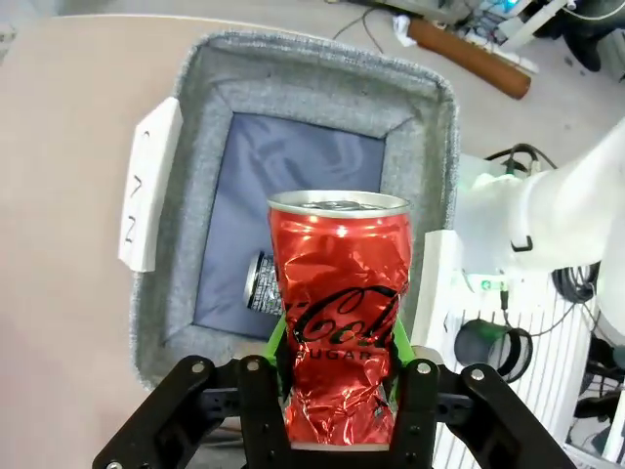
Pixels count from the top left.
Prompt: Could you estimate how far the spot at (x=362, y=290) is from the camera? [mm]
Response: 113 mm.

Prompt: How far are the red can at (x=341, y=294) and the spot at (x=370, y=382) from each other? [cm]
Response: 3.6 cm.

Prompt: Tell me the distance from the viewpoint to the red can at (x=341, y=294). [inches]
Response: 4.5 in.

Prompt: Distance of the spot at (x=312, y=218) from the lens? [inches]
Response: 4.3 in.

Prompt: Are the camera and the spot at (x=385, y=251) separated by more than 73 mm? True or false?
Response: True.

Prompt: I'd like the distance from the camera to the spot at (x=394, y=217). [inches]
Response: 4.4 in.

